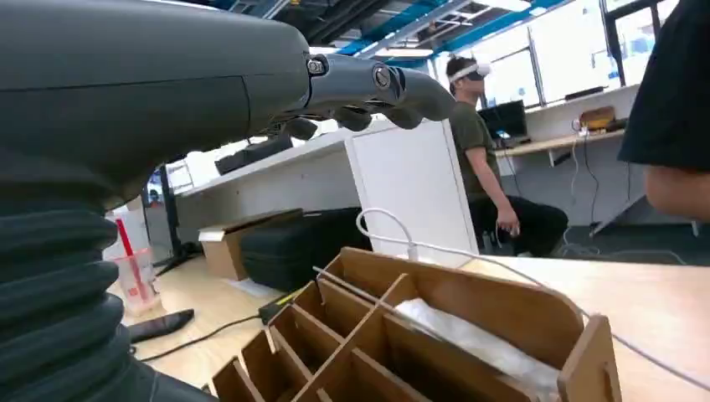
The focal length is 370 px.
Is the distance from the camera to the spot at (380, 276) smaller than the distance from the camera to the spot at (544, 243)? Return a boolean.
true
